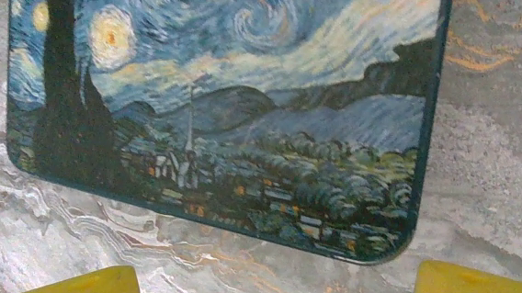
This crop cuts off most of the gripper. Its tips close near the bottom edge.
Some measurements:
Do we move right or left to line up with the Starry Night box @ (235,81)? The side of the gripper that the Starry Night box @ (235,81) is on is the left.
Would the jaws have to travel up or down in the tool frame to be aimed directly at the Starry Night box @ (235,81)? For pointing at the Starry Night box @ (235,81), the required vertical shift in the end effector's frame is up.
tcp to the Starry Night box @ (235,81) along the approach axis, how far To be level with the Starry Night box @ (235,81), the gripper must still advance 0.042 m.
